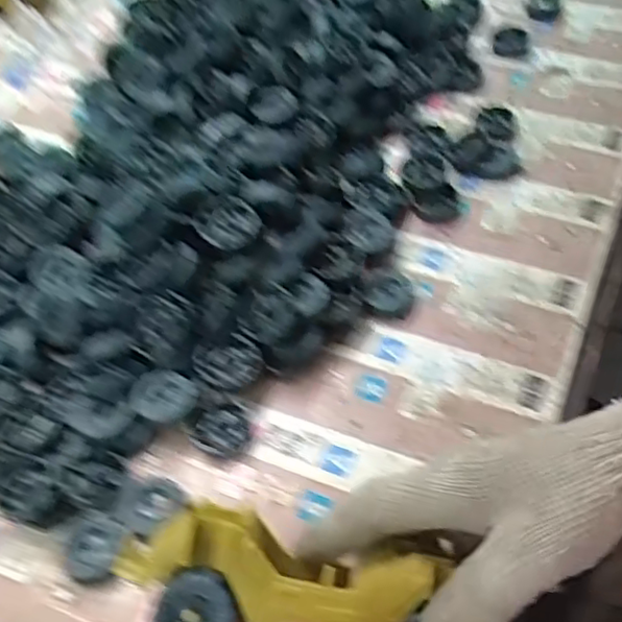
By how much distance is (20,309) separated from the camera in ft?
1.708

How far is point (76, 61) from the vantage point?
2.440 ft

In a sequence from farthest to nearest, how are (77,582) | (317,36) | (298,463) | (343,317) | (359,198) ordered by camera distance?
(317,36), (359,198), (343,317), (298,463), (77,582)

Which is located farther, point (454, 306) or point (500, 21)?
point (500, 21)

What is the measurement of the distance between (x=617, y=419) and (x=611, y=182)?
1.083ft

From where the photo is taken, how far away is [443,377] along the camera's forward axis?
0.472m

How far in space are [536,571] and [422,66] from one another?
0.497m

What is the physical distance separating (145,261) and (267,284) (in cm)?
8.6

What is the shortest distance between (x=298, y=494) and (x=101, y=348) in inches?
6.60

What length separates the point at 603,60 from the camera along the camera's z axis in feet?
2.115

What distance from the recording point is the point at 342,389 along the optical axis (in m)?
0.475

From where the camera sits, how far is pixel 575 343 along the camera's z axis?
477 mm

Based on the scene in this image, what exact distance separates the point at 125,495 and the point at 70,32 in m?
0.543

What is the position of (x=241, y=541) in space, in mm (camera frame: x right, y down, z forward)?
(-32, 107, 311)

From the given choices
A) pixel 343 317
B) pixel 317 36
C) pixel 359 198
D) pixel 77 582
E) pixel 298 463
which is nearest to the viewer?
pixel 77 582

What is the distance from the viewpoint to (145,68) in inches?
24.15

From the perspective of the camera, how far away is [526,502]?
28.5cm

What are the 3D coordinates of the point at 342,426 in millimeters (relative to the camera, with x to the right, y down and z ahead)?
(22, 79, 457)

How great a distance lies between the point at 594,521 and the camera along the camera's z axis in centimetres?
27.5

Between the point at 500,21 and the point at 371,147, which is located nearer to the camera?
the point at 371,147

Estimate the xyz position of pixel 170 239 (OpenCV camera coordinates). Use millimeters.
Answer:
(-97, -49, 494)

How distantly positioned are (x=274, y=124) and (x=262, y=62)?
6.0 centimetres

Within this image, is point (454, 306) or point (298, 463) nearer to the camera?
point (298, 463)
